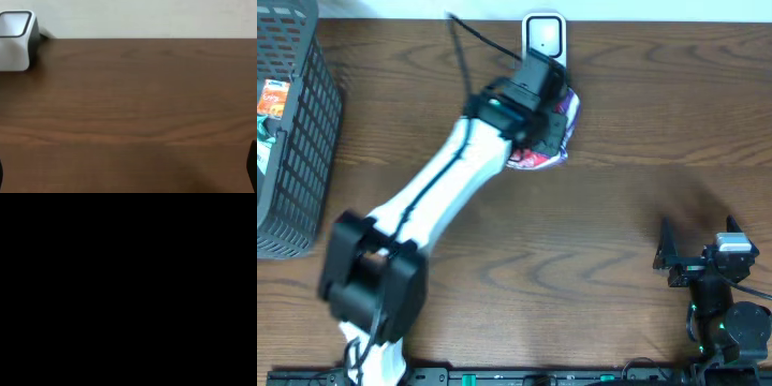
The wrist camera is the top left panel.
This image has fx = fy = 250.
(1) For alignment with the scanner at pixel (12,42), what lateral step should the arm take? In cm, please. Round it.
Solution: 20 centimeters to the left
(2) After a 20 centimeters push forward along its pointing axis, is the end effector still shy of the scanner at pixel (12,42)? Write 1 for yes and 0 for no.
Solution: 1
